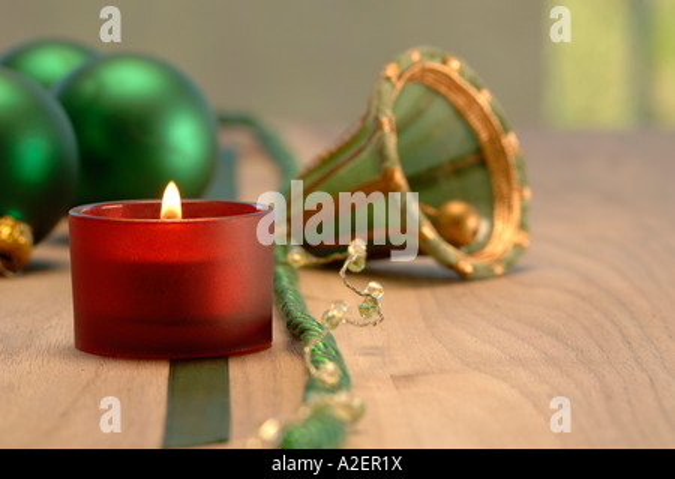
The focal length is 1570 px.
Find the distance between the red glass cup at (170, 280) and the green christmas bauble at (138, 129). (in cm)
Roughly 16.9 centimetres.
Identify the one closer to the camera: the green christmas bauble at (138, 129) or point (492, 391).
Point (492, 391), it seems.
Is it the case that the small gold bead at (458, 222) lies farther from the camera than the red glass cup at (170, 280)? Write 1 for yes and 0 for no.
1
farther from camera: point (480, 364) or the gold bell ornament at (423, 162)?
The gold bell ornament at (423, 162) is farther.
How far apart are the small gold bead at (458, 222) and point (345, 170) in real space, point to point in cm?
I get 4.8 centimetres.
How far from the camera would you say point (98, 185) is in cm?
Its depth is about 55.2 centimetres.
